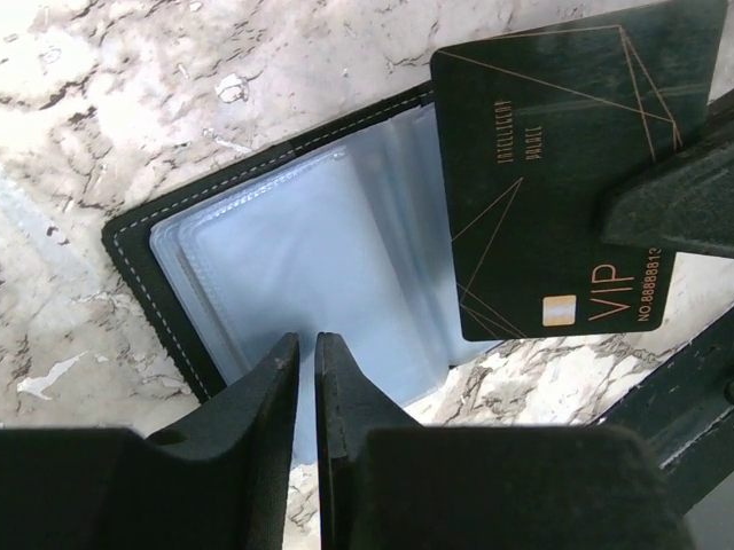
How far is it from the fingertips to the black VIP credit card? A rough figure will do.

4 inches.

